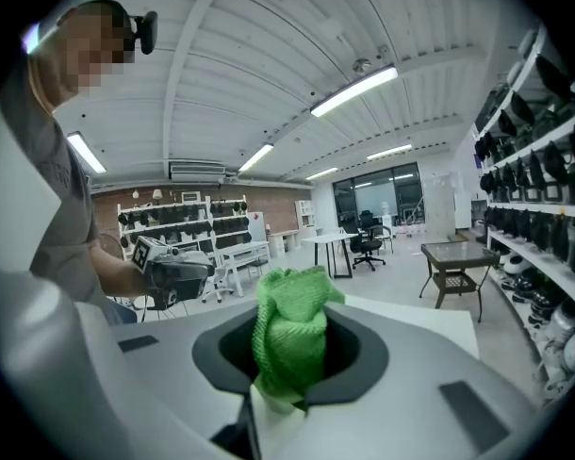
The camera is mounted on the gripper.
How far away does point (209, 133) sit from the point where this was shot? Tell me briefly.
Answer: The camera is 7.1 ft from point (209, 133).
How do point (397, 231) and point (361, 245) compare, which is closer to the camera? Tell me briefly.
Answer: Point (361, 245), I think.
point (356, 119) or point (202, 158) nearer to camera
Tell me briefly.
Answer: That's point (356, 119).
